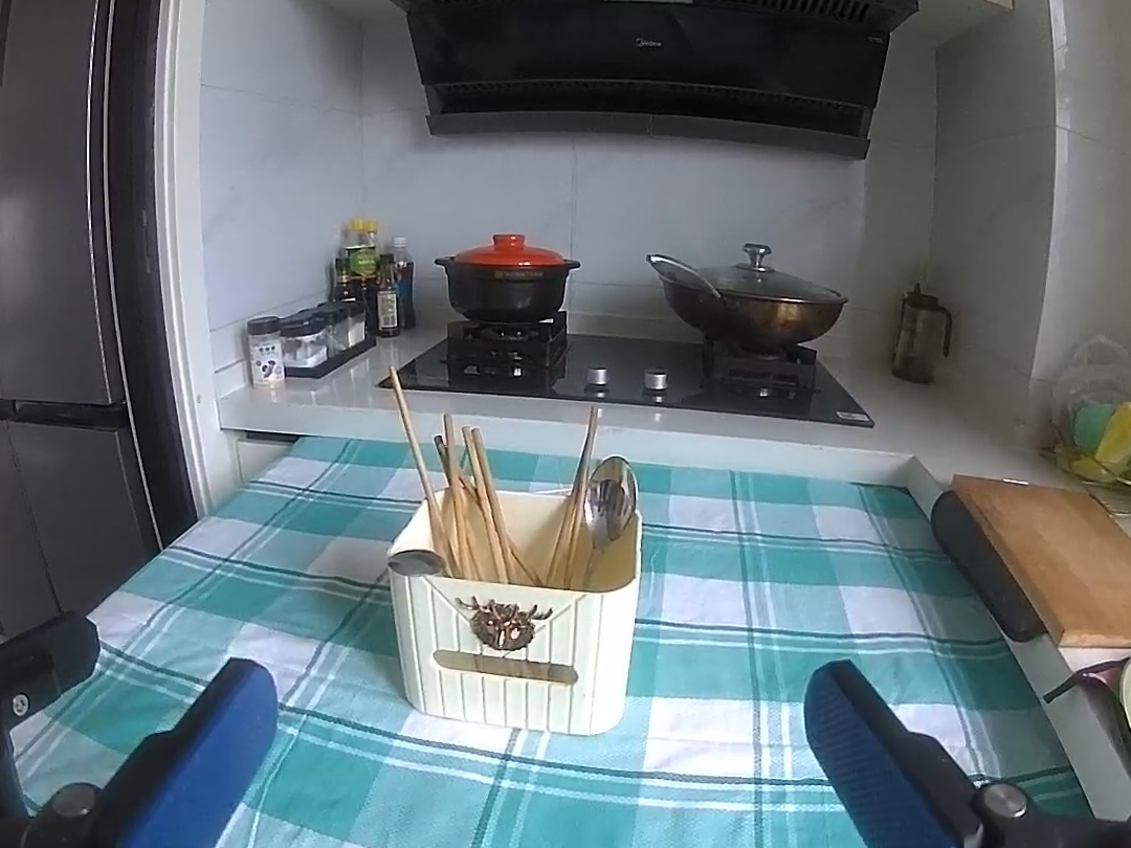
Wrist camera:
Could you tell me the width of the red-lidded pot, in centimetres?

20.4 cm

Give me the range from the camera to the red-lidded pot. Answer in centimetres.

103.1 cm

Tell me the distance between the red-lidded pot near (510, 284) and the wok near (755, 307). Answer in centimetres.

39.7 cm

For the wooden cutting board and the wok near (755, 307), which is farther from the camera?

the wok

